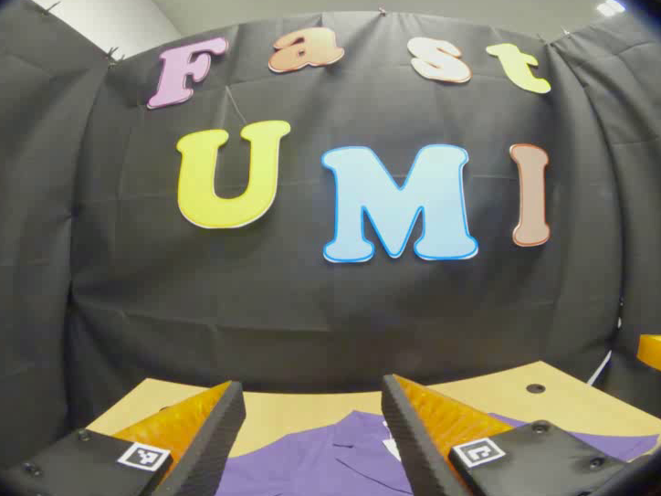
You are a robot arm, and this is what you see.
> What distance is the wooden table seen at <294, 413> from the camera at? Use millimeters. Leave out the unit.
553
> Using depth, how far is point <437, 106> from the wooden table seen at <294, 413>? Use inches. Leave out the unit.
40.7
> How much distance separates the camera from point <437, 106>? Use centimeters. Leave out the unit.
76.0
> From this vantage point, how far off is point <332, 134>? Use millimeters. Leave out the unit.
774
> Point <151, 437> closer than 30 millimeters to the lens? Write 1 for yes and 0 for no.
0
